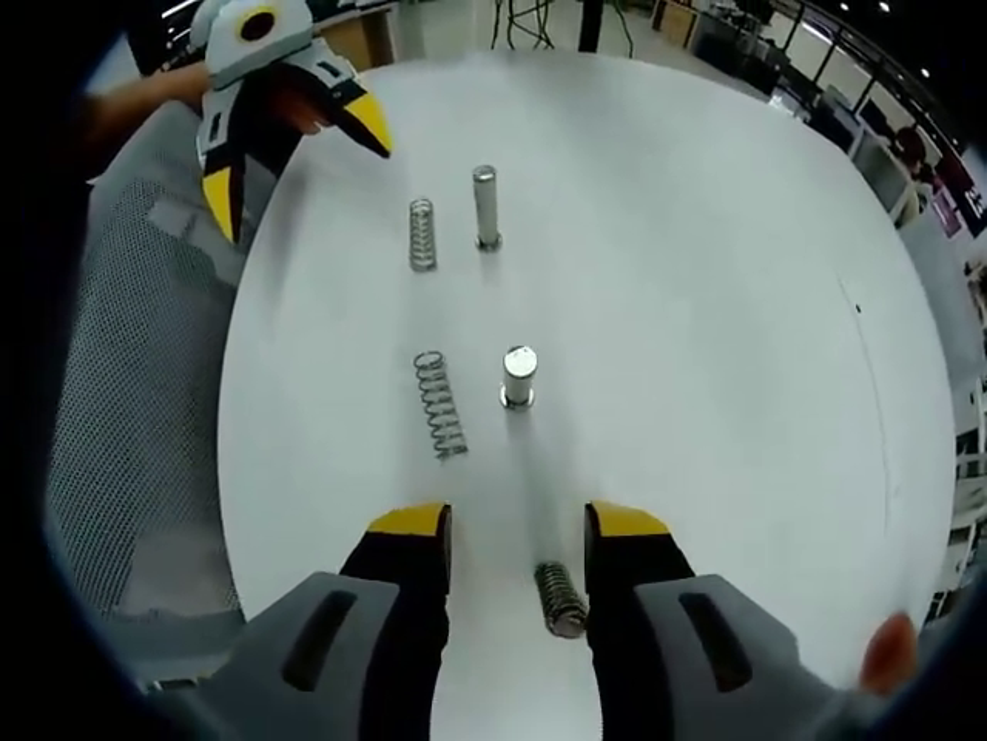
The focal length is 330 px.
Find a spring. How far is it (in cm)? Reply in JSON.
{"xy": [429, 363], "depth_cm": 16.8}
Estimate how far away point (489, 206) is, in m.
0.158
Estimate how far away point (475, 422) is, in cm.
15.9
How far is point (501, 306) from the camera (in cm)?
18.0
